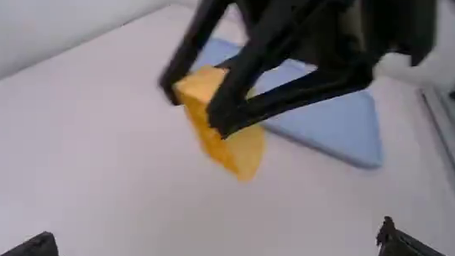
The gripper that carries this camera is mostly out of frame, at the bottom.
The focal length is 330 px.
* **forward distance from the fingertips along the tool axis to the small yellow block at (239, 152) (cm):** 6
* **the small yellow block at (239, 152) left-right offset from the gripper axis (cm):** right 1
